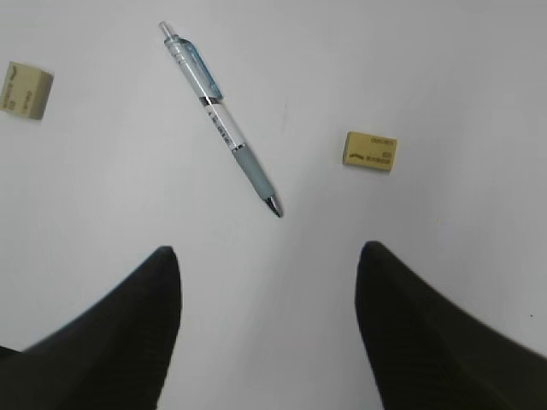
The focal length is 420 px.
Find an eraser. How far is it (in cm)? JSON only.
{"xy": [27, 84], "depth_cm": 26.3}
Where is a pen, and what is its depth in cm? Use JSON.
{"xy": [186, 57], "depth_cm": 27.0}
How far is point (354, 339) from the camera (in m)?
0.296
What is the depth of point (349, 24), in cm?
28.2
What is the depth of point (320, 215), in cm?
28.9
